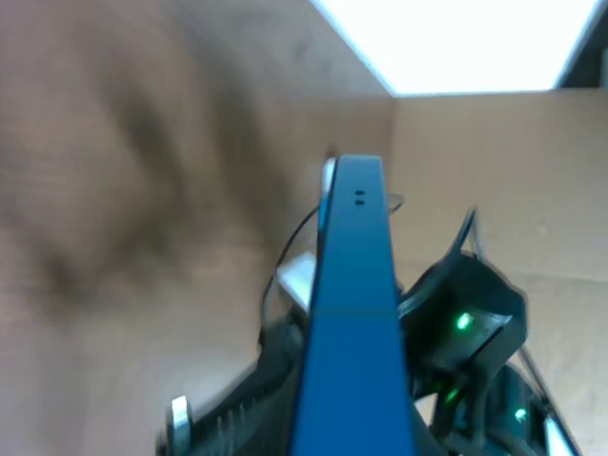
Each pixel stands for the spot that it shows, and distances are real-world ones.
Q: Say how far the spot at (387,152) is from the spot at (289,336).
A: Around 0.806 metres.
Q: Does the spot at (289,336) or the spot at (318,117) sit farther from the camera?
A: The spot at (318,117).
Q: Range to the spot at (545,180)?
A: Around 0.888 metres.
Q: Could you estimate how far the spot at (603,204) is from the camera?
A: Around 0.838 metres.
Q: Camera distance of the spot at (429,213)?
A: Around 1.006 metres.
Q: From the camera, how far is the spot at (563,345)?
A: Around 0.878 metres.
Q: How far back from the lens is the spot at (387,152)?
A: Around 1.000 metres.
